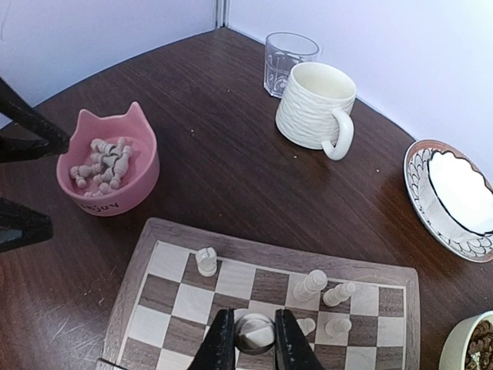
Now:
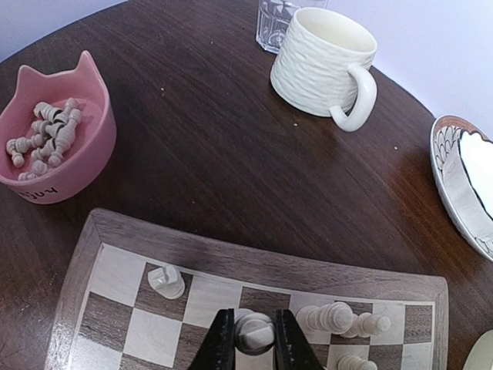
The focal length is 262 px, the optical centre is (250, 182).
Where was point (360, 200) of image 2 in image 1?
[345, 212]
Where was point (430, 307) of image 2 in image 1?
[401, 290]
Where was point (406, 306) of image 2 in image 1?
[379, 287]
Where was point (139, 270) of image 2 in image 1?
[185, 258]
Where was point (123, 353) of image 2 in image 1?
[171, 315]
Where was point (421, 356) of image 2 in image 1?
[395, 327]
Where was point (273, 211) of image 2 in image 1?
[278, 221]
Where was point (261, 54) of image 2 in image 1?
[268, 99]
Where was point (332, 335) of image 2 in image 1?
[320, 304]
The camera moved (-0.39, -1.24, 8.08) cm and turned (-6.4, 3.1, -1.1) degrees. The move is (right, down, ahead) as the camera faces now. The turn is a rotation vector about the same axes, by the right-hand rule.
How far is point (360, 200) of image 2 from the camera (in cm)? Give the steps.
Match in image 1: (345, 212)
Lens distortion: too large to triangulate
Estimated depth ~ 22.5 cm
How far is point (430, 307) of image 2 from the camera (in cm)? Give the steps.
Match in image 1: (401, 290)
Lens distortion: too large to triangulate
Estimated depth ~ 15.7 cm
